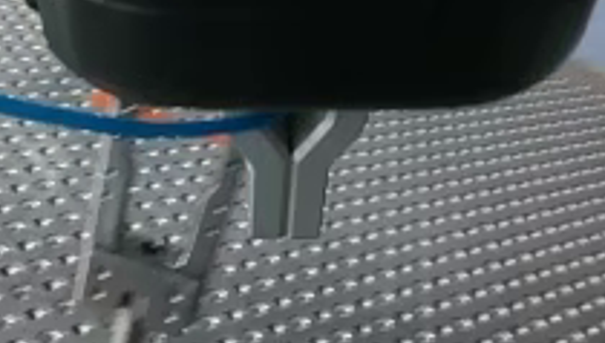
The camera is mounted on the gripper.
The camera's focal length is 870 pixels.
Operator: I want the one farther from the camera, the clip at (136, 278) or the surface at (318, 246). Answer in a sentence.
Robot: Looking at the clip at (136, 278) and the surface at (318, 246), the one further back is the surface at (318, 246).
Operator: I want the one farther from the camera, the surface at (528, 292) or the surface at (15, 298). Answer in a sentence.
Robot: Looking at the surface at (528, 292) and the surface at (15, 298), the one further back is the surface at (528, 292).
Operator: I want the one farther from the camera, the surface at (450, 174) or the surface at (188, 283). Answer in a sentence.
Robot: Looking at the surface at (450, 174) and the surface at (188, 283), the one further back is the surface at (450, 174).
Operator: What's the z-distance of the surface at (600, 165) from the camera? No need to be exact. Answer in a sentence.
Robot: The z-distance from the camera to the surface at (600, 165) is 66 centimeters.
Operator: Find the depth of the surface at (456, 116). No need to be exact. Answer in a sentence.
Robot: In this image, the depth of the surface at (456, 116) is roughly 65 centimeters.
Operator: Give the 3D distance separating the surface at (318, 246) and the clip at (136, 278). No need to be exact. Answer in a sentence.
Robot: The vector from the surface at (318, 246) to the clip at (136, 278) has a length of 25 centimeters.
Operator: How far are the surface at (528, 292) and the surface at (450, 174) from each other? No need to be exact. Answer in a sentence.
Robot: The distance of the surface at (528, 292) from the surface at (450, 174) is about 11 centimeters.
